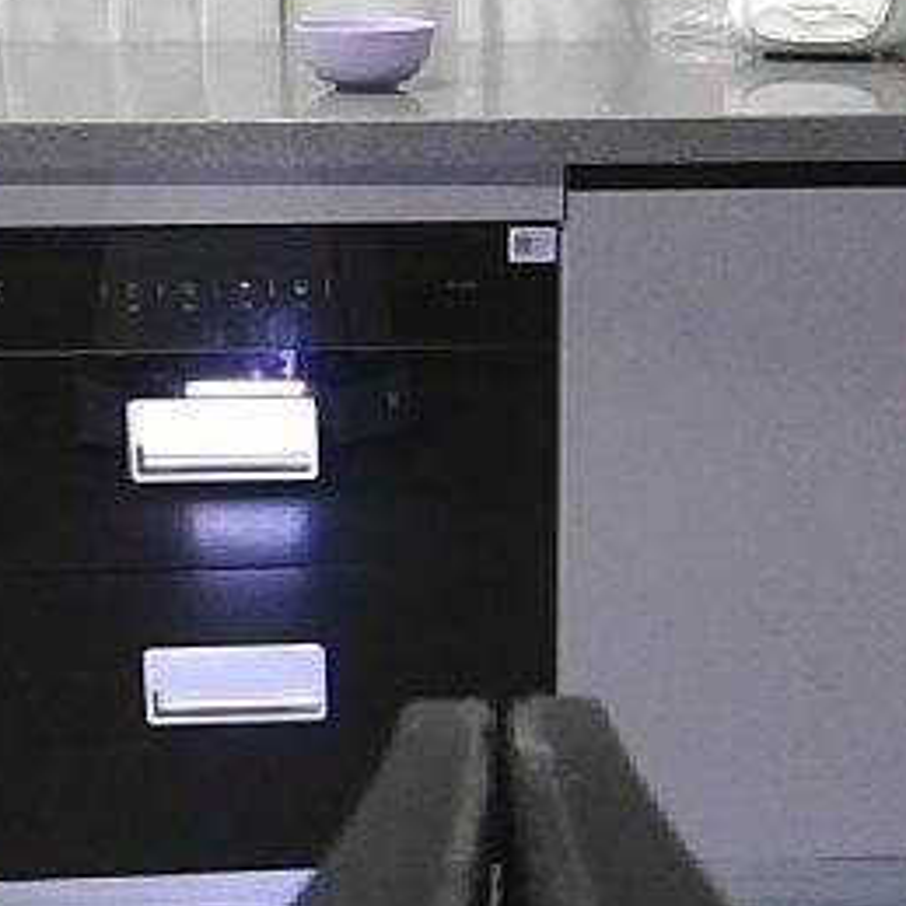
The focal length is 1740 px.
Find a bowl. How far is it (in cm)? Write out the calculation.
Location: (362, 54)
Edges: (302, 52), (428, 52)
Apparent size = 428 − 302 = 126 px
Real size ≈ 11.3 cm
Depth = focal length × real size / apparent size = 1740 × 11.3 / 126 = 156.0 cm
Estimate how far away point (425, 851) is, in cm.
9.4
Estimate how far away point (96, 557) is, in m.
1.548
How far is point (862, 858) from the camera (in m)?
1.687
